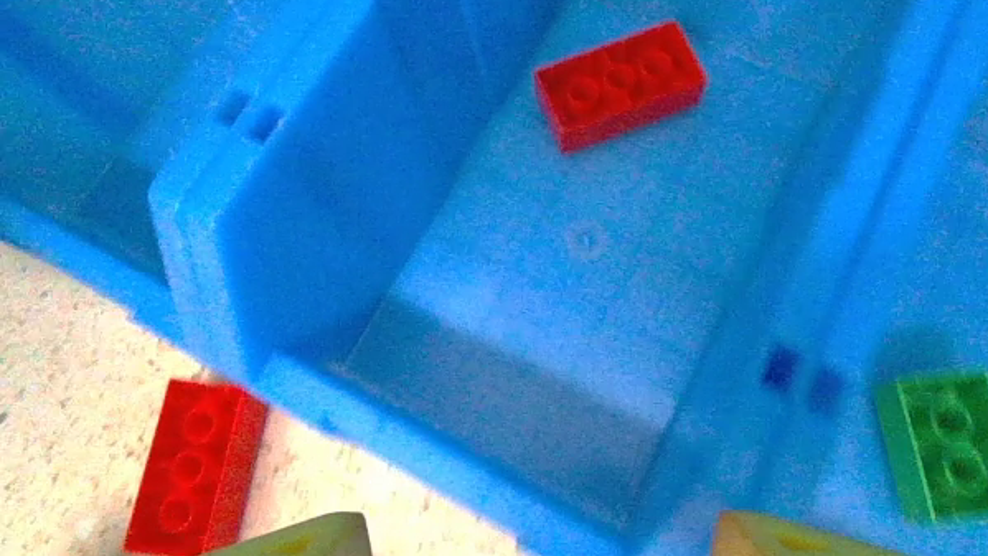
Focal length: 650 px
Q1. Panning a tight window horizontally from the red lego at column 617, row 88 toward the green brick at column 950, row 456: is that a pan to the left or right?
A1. Right

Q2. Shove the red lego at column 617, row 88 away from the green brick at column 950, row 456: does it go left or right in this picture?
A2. Left

